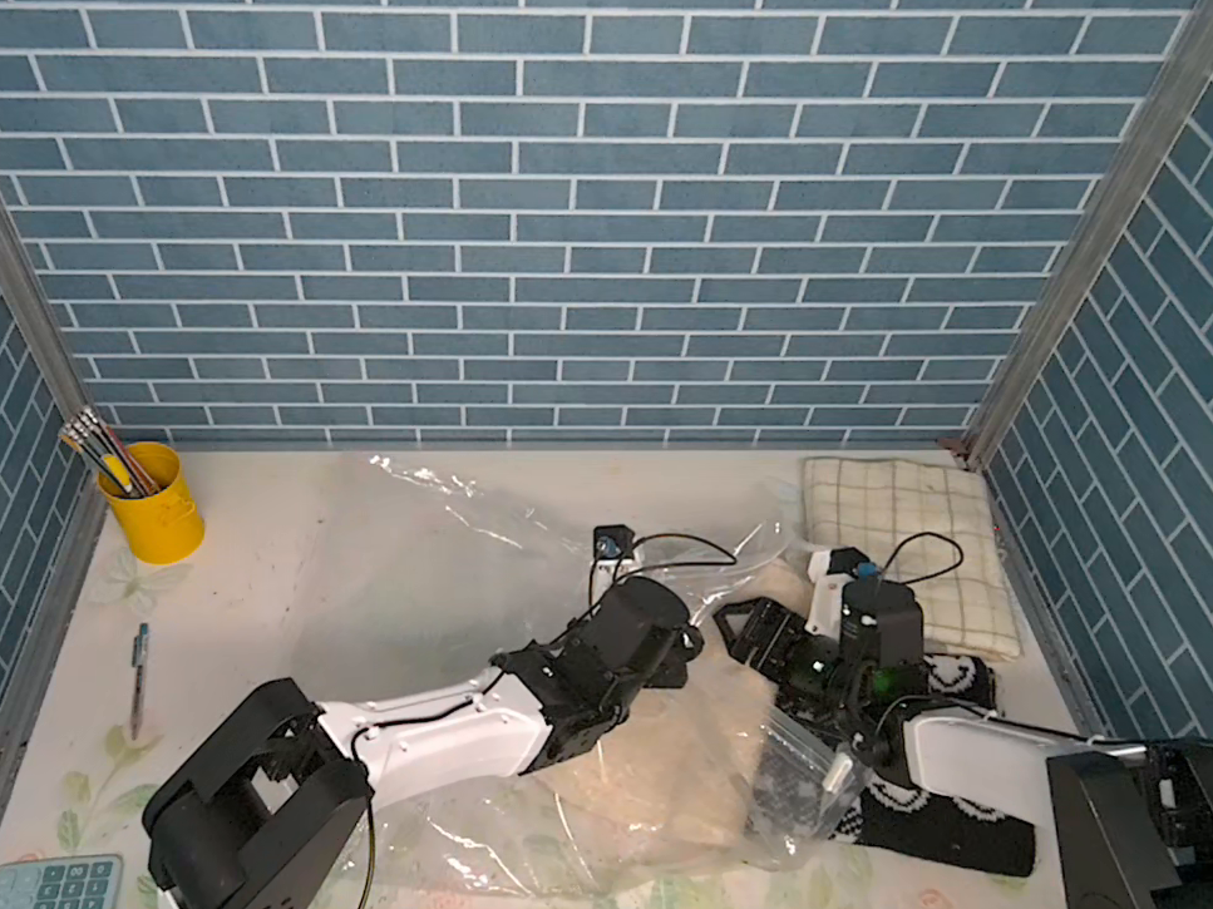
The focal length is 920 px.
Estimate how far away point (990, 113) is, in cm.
92.1
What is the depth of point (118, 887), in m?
0.860
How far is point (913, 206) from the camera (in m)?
1.002
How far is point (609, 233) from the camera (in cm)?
102.0
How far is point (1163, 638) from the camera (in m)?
0.936
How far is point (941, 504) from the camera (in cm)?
111.2
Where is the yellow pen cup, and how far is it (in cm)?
(163, 524), 105.3 cm
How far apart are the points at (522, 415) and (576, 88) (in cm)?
43.2
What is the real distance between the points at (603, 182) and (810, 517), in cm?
47.3
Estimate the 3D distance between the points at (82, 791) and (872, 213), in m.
1.030
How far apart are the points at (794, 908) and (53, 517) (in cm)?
96.7
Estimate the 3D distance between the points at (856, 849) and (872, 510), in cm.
41.5
